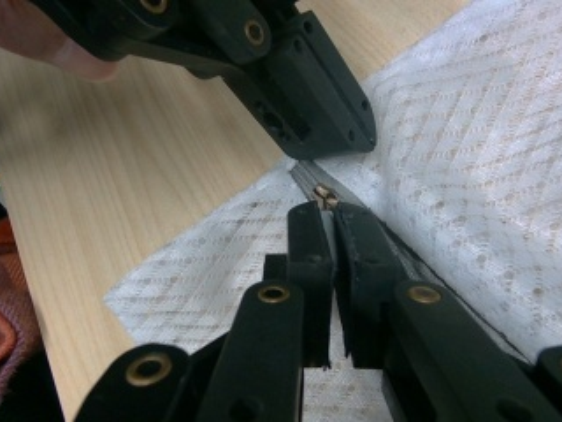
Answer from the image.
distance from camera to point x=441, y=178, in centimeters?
~10.6 cm.

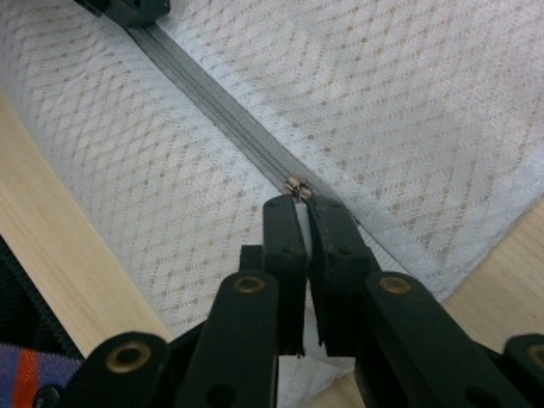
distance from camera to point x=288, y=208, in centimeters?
~9.2 cm.

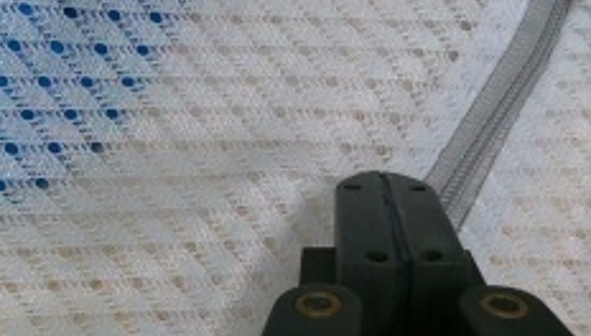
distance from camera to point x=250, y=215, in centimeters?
~10.9 cm.

